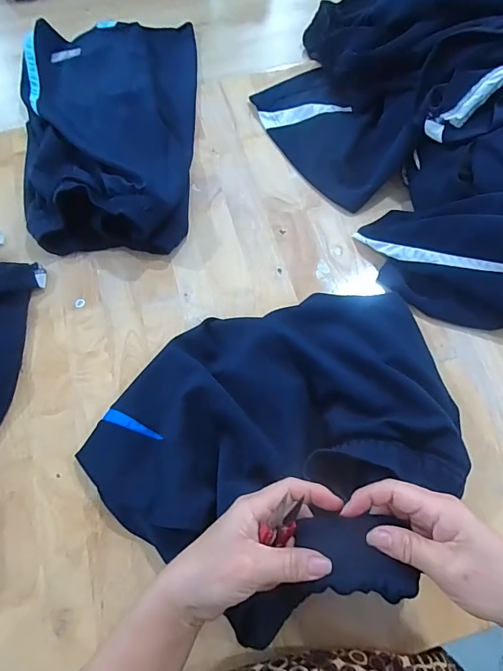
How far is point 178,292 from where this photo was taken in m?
0.53

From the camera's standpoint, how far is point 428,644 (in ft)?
1.22

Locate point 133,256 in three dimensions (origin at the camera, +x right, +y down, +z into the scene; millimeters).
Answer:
(-159, -106, 553)

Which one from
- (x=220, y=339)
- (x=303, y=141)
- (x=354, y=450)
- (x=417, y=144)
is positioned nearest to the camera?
(x=354, y=450)

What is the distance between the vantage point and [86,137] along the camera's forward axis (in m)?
0.60

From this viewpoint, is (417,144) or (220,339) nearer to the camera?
(220,339)

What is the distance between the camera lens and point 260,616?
34.3 centimetres

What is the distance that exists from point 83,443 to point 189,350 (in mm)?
153

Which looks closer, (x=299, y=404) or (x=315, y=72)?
(x=299, y=404)

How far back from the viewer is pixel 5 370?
18.93 inches

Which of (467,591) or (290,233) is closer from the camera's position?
(467,591)

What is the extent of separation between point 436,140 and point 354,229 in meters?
0.14

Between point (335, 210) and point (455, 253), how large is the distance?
0.17 metres

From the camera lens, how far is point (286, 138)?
2.058 feet

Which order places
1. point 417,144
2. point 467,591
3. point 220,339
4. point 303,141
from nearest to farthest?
point 467,591 < point 220,339 < point 417,144 < point 303,141

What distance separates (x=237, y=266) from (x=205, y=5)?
0.64m

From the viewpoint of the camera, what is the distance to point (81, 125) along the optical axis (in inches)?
24.44

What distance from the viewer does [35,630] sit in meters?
0.38

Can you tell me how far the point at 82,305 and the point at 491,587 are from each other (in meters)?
0.50

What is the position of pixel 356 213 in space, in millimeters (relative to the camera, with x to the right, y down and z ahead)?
(145, -167, 564)

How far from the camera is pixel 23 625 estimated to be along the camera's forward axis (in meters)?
0.39

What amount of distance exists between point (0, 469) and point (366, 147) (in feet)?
2.03

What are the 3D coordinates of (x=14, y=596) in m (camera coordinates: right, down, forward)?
(-0.228, 0.251, 0.393)
